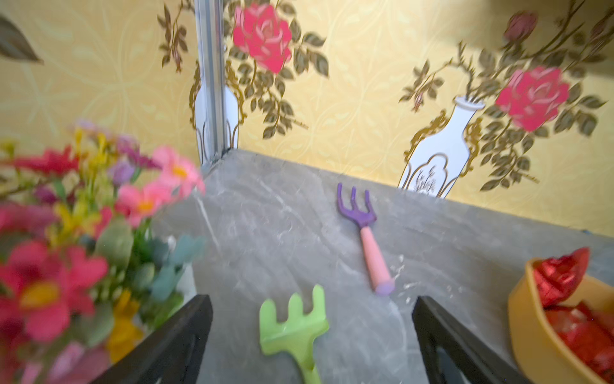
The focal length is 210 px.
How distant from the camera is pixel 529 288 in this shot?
9.47 inches

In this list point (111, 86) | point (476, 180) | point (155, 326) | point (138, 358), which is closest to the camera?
point (138, 358)

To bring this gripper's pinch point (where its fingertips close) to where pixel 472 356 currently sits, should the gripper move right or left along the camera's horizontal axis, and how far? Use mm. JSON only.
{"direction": "right", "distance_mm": 48}

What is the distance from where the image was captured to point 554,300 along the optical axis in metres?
0.248

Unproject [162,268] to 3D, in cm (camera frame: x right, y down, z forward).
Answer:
(-7.7, 4.1, 11.3)

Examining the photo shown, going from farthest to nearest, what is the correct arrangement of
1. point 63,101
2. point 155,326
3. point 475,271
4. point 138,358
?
1. point 475,271
2. point 63,101
3. point 155,326
4. point 138,358

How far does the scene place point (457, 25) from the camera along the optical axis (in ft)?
1.258

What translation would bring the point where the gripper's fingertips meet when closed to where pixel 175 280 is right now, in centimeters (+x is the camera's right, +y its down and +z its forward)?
(-7.3, -0.2, 2.3)

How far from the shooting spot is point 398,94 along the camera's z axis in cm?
44.9

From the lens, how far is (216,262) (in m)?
0.275

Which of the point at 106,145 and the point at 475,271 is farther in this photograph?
the point at 475,271

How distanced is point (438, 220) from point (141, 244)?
47.5 cm

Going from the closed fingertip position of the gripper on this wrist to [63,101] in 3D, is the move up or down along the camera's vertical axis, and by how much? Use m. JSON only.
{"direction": "up", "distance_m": 0.133}

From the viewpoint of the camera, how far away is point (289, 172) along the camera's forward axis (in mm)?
486

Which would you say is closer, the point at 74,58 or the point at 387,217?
the point at 74,58

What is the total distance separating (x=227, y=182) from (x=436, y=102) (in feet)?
1.490

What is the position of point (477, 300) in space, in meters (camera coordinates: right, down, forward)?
(0.232, 0.146, 0.293)

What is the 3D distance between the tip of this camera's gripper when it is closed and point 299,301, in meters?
0.139

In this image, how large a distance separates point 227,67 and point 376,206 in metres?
0.424

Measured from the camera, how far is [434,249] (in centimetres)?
36.3

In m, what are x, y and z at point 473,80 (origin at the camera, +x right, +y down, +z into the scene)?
(0.326, -0.196, 0.422)

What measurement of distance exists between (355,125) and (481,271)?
34.2 centimetres

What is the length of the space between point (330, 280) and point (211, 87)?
43.5 centimetres

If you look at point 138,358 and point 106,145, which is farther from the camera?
point 106,145

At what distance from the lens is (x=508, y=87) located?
42.1 centimetres

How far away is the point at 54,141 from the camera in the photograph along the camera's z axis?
219mm

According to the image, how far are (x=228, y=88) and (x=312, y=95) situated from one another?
0.639 ft
